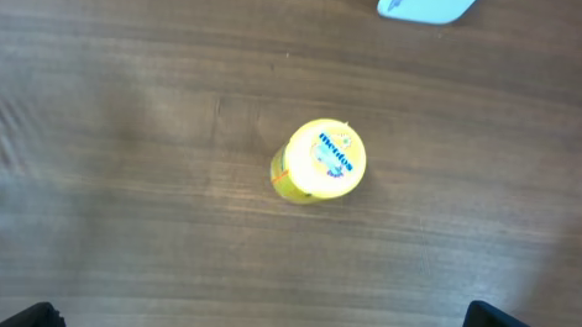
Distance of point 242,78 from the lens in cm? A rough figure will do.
38 cm
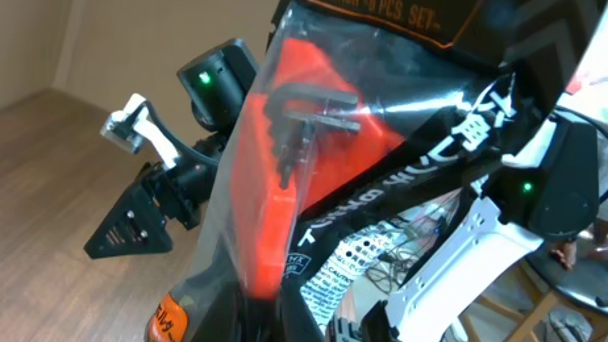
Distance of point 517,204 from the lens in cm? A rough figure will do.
44 cm
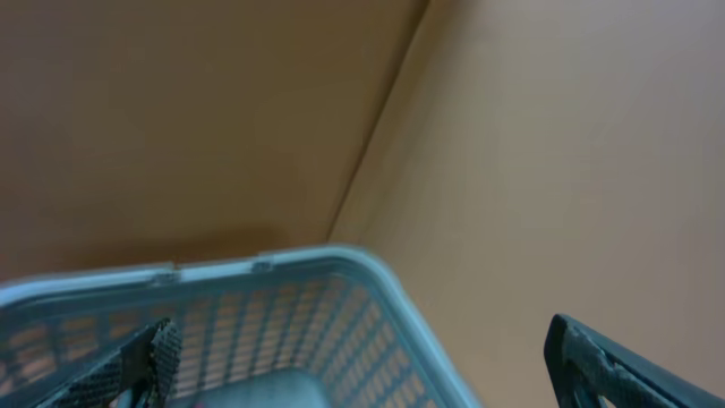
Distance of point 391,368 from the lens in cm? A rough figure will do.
47 cm
